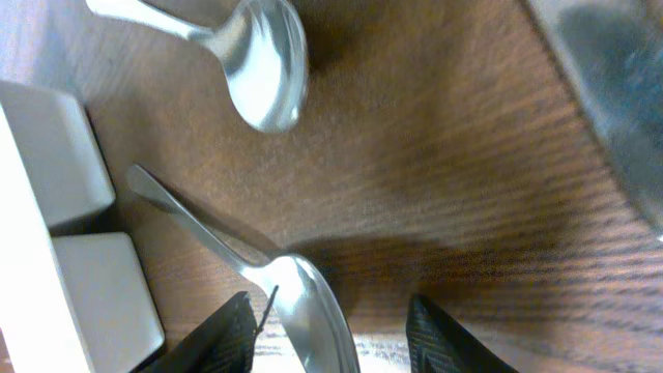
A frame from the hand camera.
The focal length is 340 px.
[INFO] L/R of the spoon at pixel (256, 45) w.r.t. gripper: Left
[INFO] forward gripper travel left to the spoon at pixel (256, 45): 4.5 cm
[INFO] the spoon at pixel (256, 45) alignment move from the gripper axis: Left by 2.3 cm, up by 6.7 cm
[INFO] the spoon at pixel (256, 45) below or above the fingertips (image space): Above
